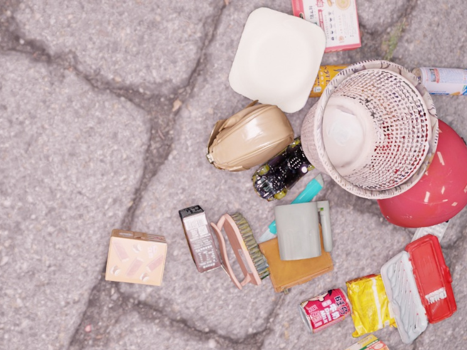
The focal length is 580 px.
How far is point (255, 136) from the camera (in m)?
0.949
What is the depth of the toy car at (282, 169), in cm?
110.3
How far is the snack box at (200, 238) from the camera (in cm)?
104.3
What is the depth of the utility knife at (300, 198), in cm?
113.5
